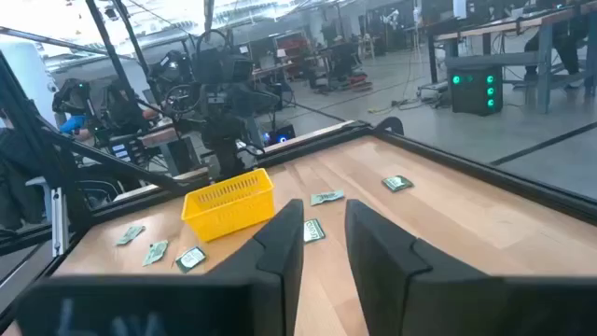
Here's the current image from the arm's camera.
1. How much does the wrist need to advance for the fingertips to be even with the yellow bin at (229, 205)?
Around 0.33 metres.
2. How far left/right must the TCP travel to sit in line with the yellow bin at (229, 205)?
Left 0.12 metres.
